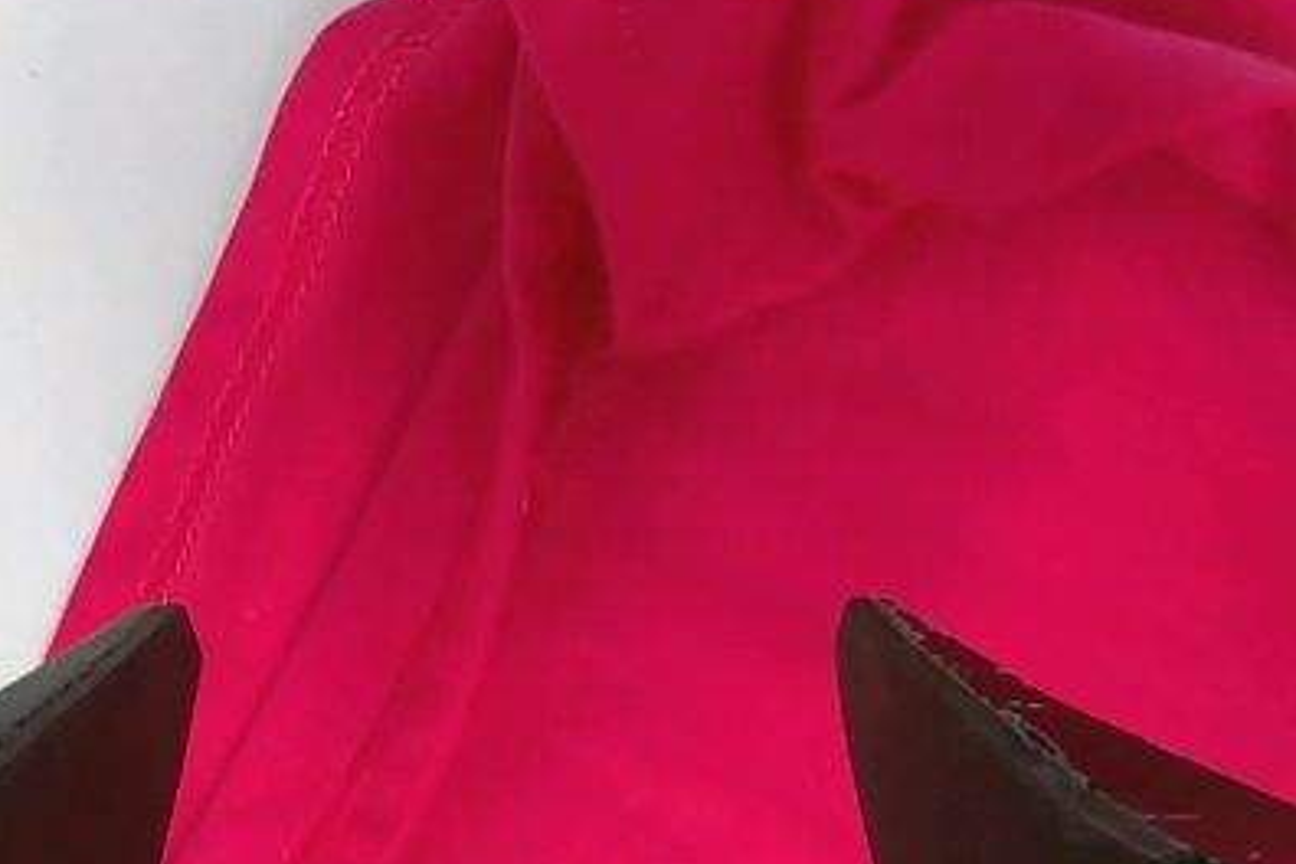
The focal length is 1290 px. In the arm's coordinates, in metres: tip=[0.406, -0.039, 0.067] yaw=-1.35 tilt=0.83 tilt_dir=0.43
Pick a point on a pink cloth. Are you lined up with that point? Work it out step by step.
Pink cloth: at (836, 188)
Where the gripper would land if it went straight down: (595, 540)
Offset right in the image ≈ 0.036 m
Offset up in the image ≈ 0.052 m
Image right, in the arm's axes = (cos(yaw), sin(yaw)) = (cos(-1.35), sin(-1.35)) = (0.219, -0.976)
Image up, in the arm's axes = (-sin(yaw), cos(yaw)) = (0.976, 0.219)
Move = offset right × image right + offset up × image up = 0.036 × (0.219, -0.976) + 0.052 × (0.976, 0.219) = (0.059, -0.024) m
New position = tip + move = (0.406, -0.039) + (0.059, -0.024) = (0.465, -0.063) m
Length of the move = √(0.059² + (-0.024)²) = 0.064 m
Lined up (within 0.02 m)? 0.064 ≥ 0.02, so no
